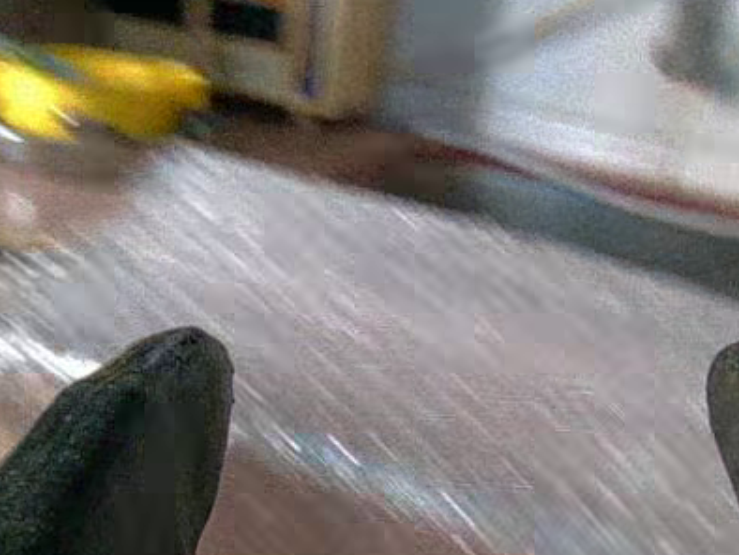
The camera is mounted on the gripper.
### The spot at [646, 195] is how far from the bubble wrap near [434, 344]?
Approx. 443mm

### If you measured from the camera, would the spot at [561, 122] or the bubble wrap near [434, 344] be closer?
The bubble wrap near [434, 344]

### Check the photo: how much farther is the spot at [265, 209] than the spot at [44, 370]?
Approx. 90mm

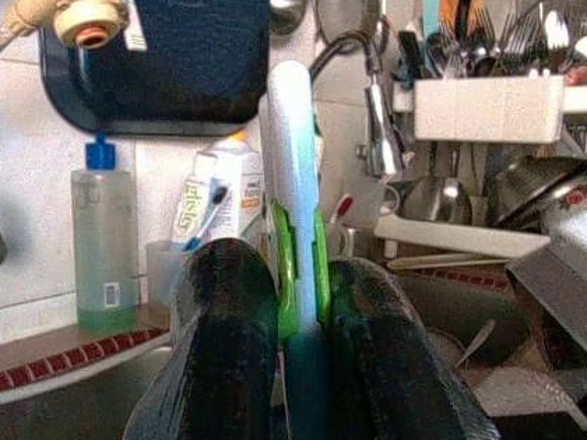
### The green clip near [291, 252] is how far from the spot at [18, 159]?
Approx. 513mm

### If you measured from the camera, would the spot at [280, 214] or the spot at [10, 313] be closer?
The spot at [280, 214]

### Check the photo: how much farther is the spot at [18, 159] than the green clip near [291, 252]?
Approx. 437mm

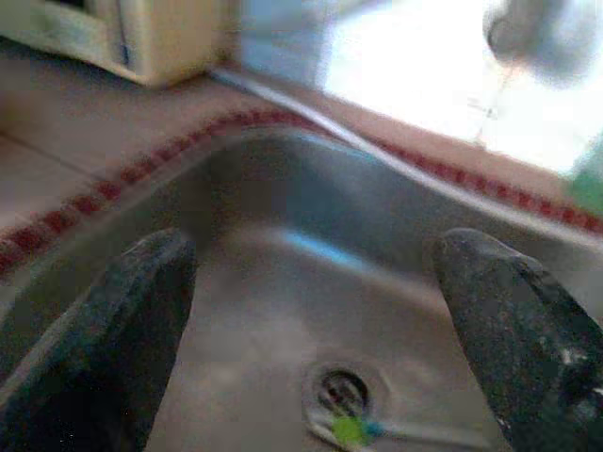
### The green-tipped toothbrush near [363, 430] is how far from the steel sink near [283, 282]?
Approx. 159mm

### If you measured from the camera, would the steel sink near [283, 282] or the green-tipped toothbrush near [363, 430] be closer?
The green-tipped toothbrush

